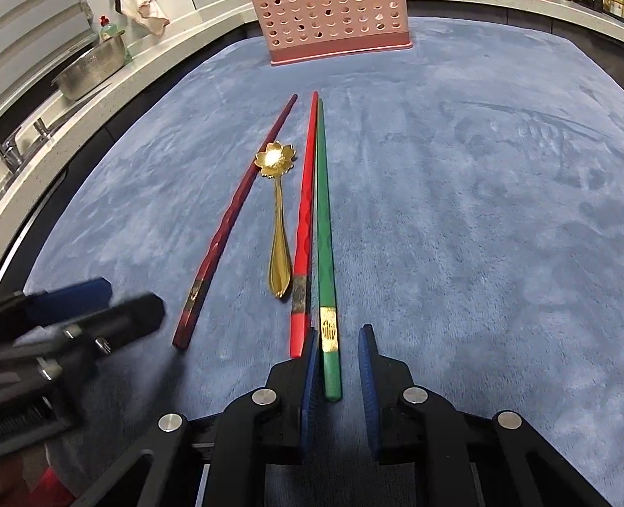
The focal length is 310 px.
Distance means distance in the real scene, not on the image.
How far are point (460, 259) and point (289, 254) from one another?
0.09 meters

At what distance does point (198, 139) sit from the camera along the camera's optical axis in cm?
27.4

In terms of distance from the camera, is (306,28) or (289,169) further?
(306,28)

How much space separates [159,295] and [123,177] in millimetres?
194

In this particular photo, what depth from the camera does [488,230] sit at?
0.14 meters

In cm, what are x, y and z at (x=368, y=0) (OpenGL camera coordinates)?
(5.6, 29.3, -26.3)

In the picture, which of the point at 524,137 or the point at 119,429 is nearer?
the point at 119,429

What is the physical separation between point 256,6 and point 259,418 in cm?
41.5

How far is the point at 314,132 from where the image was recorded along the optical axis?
220 mm

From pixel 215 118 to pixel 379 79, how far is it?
171 millimetres

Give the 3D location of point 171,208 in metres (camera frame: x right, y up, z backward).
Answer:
(-0.108, 0.035, -0.218)

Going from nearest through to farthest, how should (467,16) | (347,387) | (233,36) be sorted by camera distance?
(347,387) < (467,16) < (233,36)

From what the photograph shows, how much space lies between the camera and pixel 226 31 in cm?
61.2

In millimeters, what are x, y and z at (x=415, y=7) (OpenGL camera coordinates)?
(225, 585, -521)

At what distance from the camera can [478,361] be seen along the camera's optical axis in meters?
0.10

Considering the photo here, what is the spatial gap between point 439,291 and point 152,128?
15.39 inches

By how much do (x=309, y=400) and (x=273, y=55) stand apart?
1.338 feet

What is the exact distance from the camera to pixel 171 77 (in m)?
0.51

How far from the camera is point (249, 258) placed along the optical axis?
167 mm

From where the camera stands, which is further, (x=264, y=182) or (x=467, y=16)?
(x=467, y=16)

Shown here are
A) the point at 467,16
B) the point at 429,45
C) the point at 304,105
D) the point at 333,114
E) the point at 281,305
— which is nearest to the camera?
the point at 281,305

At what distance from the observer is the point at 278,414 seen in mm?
73

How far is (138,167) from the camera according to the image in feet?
0.94
